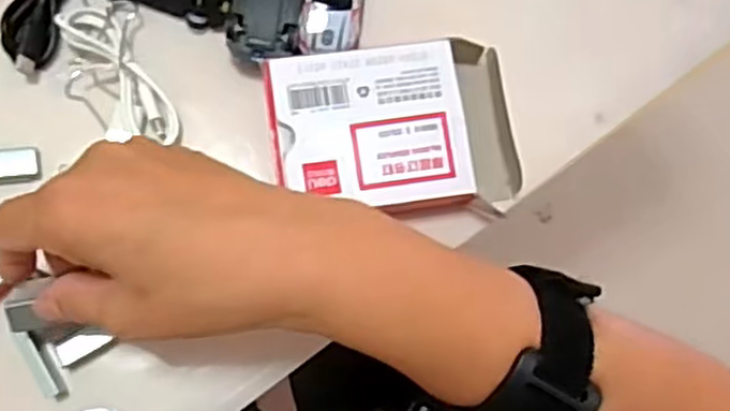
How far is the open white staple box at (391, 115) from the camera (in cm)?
34.0
